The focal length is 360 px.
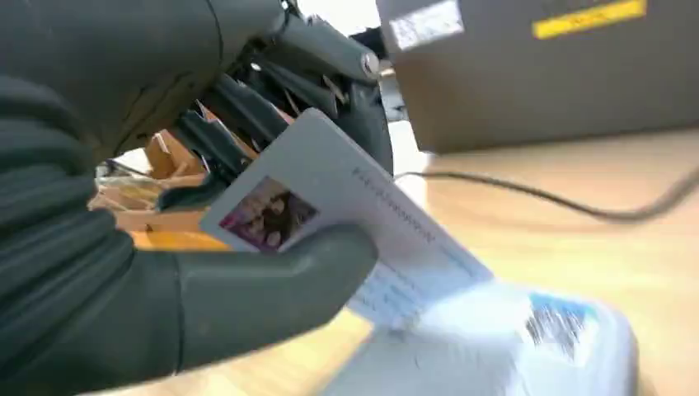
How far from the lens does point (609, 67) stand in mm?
308

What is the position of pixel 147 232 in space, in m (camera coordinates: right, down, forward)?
(-0.161, 0.021, 0.269)

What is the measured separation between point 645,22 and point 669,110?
80 millimetres

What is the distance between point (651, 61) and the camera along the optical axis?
0.293 metres

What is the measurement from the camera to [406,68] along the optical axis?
0.389 m

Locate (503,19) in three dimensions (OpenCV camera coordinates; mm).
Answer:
(133, -170, 323)

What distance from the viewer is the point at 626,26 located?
28.9 centimetres

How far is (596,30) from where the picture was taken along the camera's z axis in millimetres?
298

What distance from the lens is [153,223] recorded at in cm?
26.3

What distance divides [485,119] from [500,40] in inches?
3.16

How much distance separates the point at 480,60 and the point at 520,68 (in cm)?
3.8

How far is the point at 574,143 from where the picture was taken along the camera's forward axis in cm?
35.3

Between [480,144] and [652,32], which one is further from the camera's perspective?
[480,144]

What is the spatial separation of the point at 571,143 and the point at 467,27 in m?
0.156

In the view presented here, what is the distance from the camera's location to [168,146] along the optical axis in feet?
1.268
